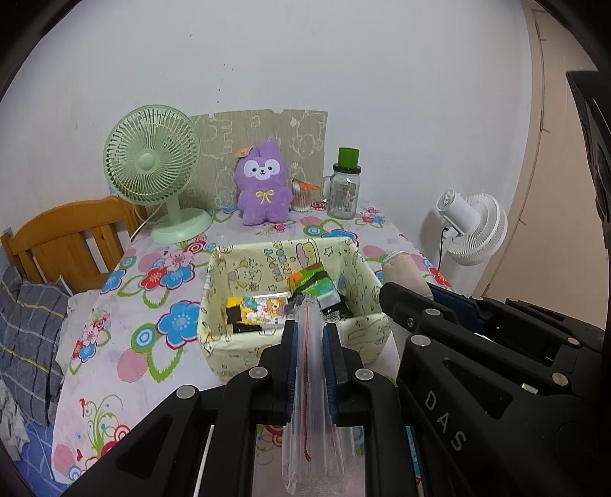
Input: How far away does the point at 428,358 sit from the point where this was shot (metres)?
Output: 0.061 m
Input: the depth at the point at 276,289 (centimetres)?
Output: 34.9 cm
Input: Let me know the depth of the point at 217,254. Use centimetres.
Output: 29.3 cm
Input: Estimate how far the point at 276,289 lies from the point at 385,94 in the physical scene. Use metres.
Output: 0.656 m
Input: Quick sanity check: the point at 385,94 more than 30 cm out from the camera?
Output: yes
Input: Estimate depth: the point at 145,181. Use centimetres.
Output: 35.6 cm
